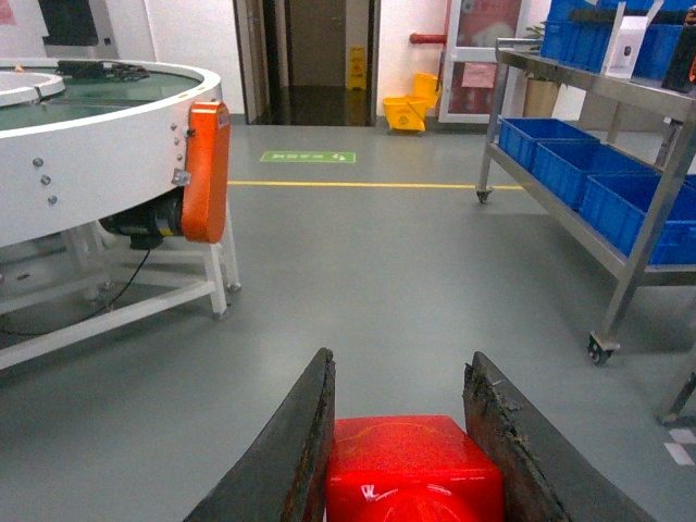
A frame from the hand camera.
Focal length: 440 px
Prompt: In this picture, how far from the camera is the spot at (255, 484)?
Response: 63 millimetres from the camera.

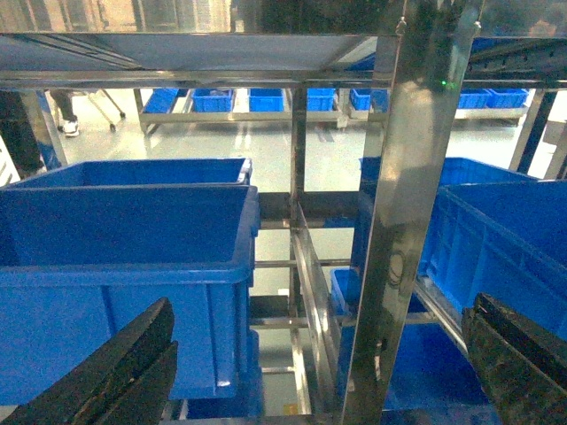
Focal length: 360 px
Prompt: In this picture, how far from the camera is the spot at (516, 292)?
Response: 414 millimetres from the camera.

